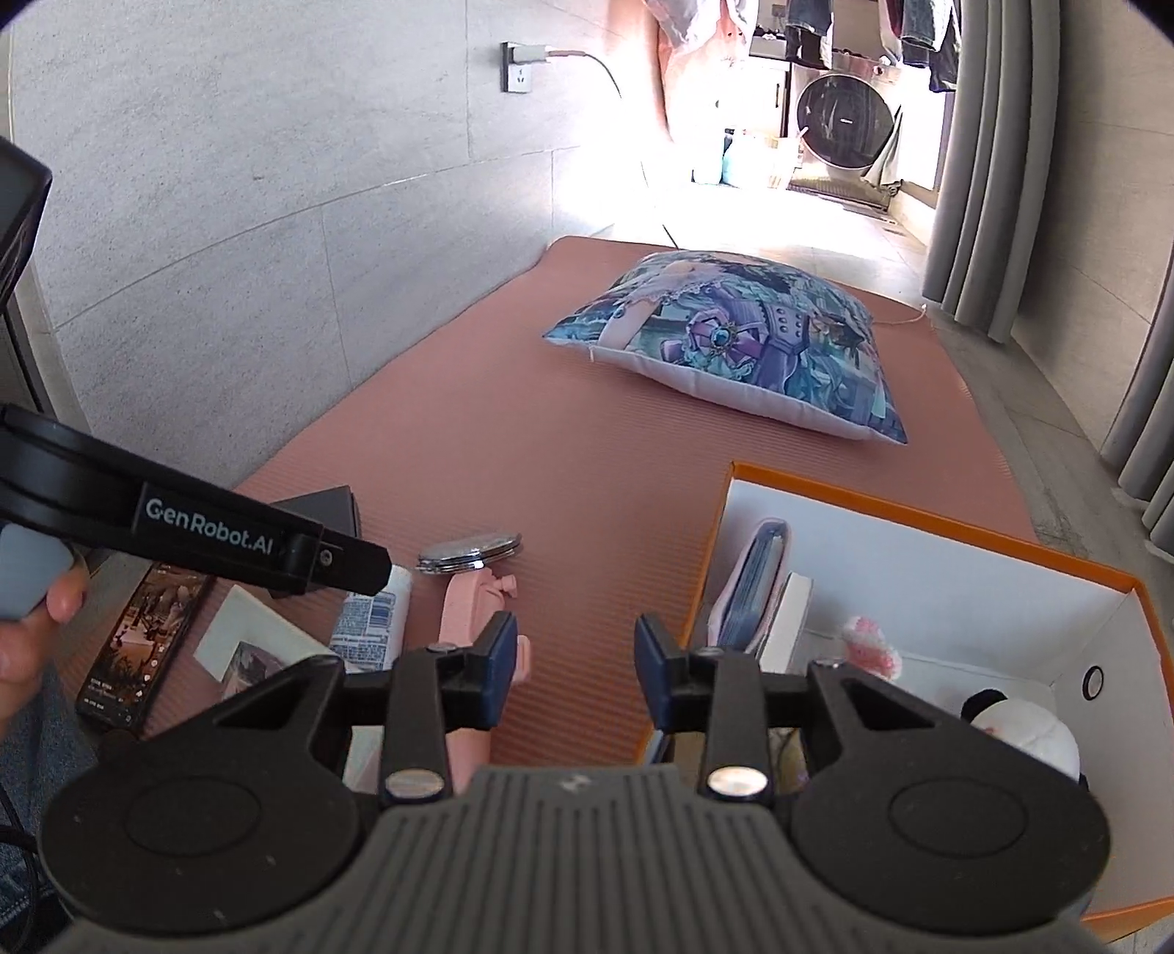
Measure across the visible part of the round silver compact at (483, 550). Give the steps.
Actual size ≈ 6.8 cm
Opposite edges: (417, 563), (521, 544)
Apparent size = √((521 − 417)² + (563 − 544)²) = 106 px
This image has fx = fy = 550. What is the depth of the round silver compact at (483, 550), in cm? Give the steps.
Depth = focal length × actual size / apparent size = 550 × 6.8 / 106 = 35.3 cm
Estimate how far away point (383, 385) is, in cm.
59.0
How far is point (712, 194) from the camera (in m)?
1.906
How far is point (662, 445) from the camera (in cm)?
50.0
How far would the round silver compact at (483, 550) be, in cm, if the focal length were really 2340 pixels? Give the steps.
Depth = focal length × actual size / apparent size = 2340 × 6.8 / 106 = 150.1 cm
